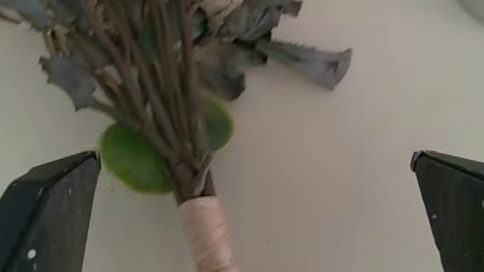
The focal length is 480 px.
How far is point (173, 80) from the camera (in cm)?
15.4
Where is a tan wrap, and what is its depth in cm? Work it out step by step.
Location: (211, 242)
Edges: (192, 254), (230, 244)
Apparent size = sqrt((230 - 192)^2 + (254 - 244)^2) = 39 px
Real size ≈ 1.2 cm
Distance from the camera = focal length * real size / apparent size = 480 * 1.2 / 39 = 14.8 cm
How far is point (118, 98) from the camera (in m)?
0.155
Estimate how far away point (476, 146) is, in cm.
17.1
